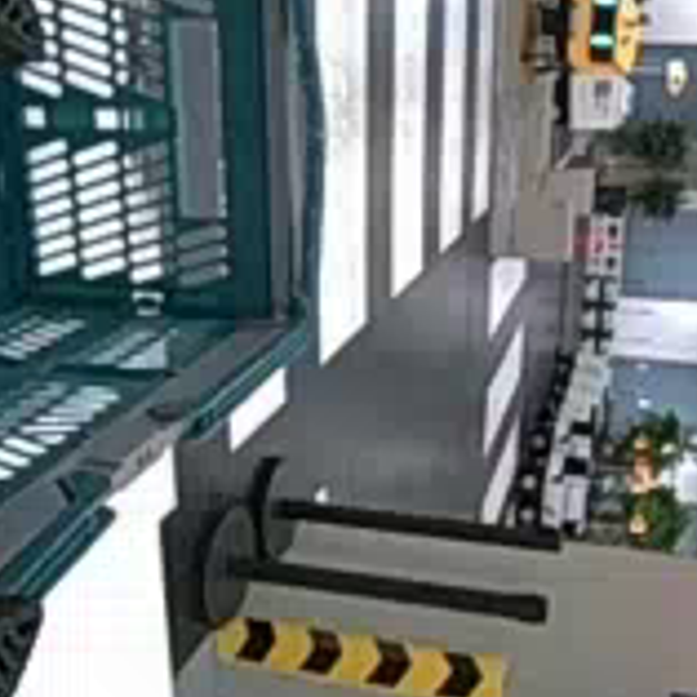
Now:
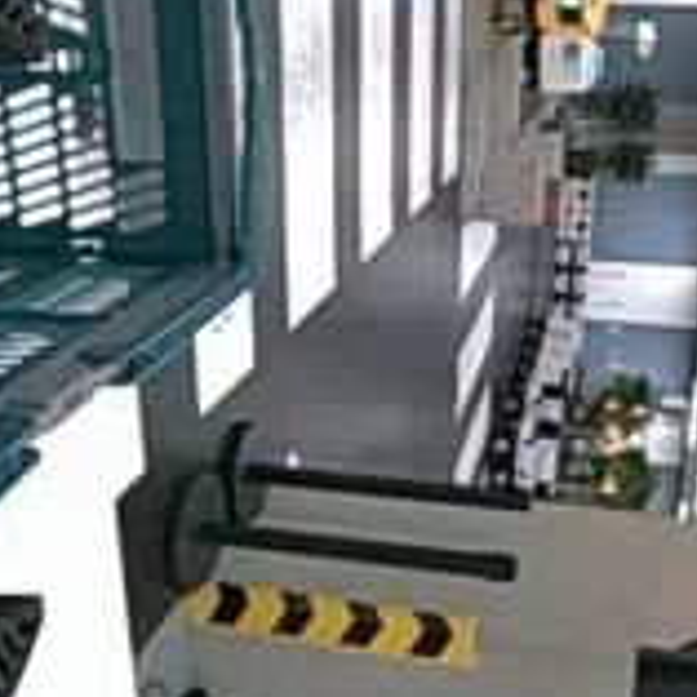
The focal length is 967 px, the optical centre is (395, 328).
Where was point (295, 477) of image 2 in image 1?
[323, 512]
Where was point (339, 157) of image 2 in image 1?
[372, 194]
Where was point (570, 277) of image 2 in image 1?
[599, 313]
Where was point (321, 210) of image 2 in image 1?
[354, 246]
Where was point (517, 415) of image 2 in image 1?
[545, 451]
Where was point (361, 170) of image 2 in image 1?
[393, 207]
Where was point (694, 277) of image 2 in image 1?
out of view
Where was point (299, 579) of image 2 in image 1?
[328, 616]
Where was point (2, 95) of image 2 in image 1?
[69, 152]
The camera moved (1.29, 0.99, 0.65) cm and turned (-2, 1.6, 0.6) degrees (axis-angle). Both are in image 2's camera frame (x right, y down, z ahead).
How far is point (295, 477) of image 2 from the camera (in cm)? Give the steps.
In image 1: (323, 512)
Lens distortion: small
With the camera's turn undone = (323, 512) rotated by (2, -1.6, -0.6) degrees = (298, 479)
Parallax in x = 298 - 295 = 3 px, too small to triangulate
Depth ≈ 295.2 cm
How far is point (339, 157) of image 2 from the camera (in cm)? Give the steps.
In image 1: (372, 194)
Lens distortion: small
With the camera's turn undone = (372, 194) rotated by (2, -1.6, -0.6) degrees = (343, 160)
Parallax in x = 343 - 339 = 4 px, too small to triangulate
Depth ≈ 373.1 cm
